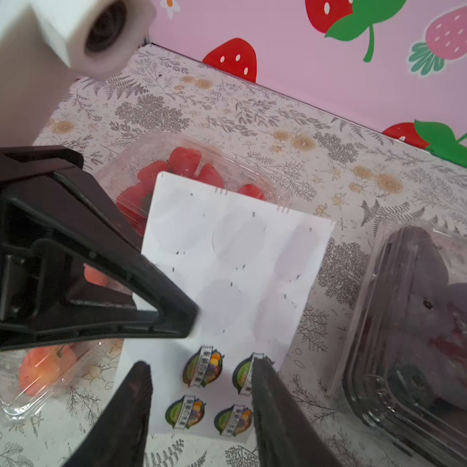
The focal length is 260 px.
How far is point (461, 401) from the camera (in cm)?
18.8
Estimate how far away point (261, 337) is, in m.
0.114
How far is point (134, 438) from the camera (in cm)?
7.7
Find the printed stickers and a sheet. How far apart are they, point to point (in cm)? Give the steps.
Printed stickers: at (202, 368), depth: about 11.7 cm
Sheet: at (237, 259), depth: about 10.6 cm
Difference across the image: about 4.9 cm
Depth difference = 11.7 - 10.6 = 1.1 cm
Distance = sqrt(difference across the image^2 + depth difference^2) = sqrt(4.9^2 + 1.1^2) = 5.0 cm
